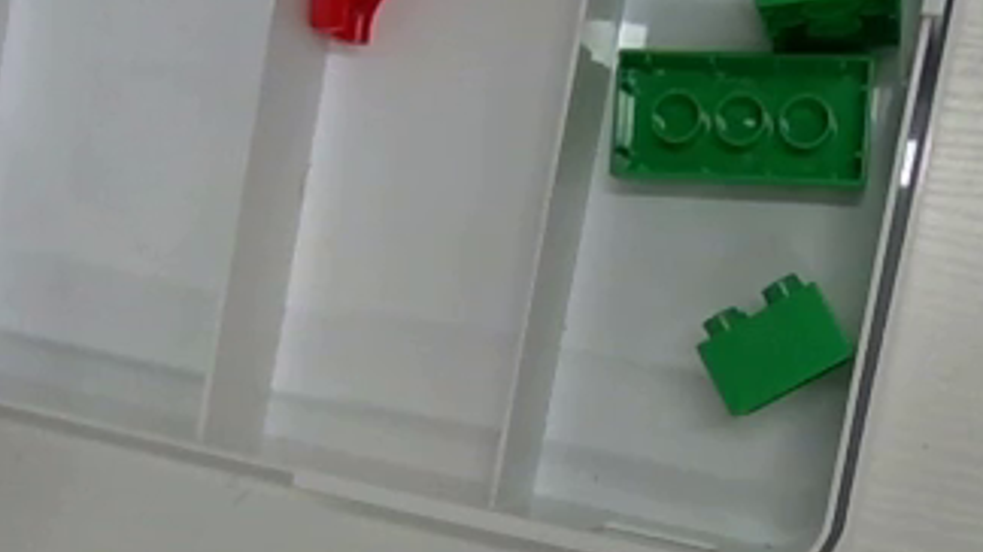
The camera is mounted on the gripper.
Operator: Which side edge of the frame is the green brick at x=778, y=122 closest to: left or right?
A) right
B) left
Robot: A
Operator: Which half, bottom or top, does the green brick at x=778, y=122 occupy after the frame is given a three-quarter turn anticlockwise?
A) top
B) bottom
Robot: B
